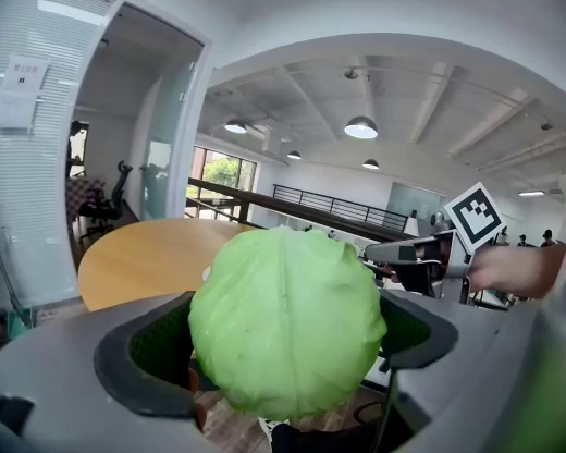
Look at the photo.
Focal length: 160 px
Operator: is the camera less than 0.26 m away from the spot at pixel (x=193, y=282)
Answer yes or no.
Robot: no
Operator: how far away is the spot at pixel (x=184, y=257) from the spot at pixel (x=305, y=78)
Robot: ~4.08 m
Operator: The spot at pixel (x=305, y=78) or the spot at pixel (x=184, y=257): which one is nearer the camera?
Robot: the spot at pixel (x=184, y=257)
Operator: How much more distant from the viewpoint is the spot at pixel (x=199, y=147) than the spot at pixel (x=237, y=197)?
Robot: ~3.52 m
Operator: In this photo, does the spot at pixel (x=291, y=108) lie less than 2 m from the point the shot was taken from? Answer yes or no.
Robot: no
Operator: How far from the camera would you say the spot at pixel (x=266, y=88) is?
Robot: ~3.31 m
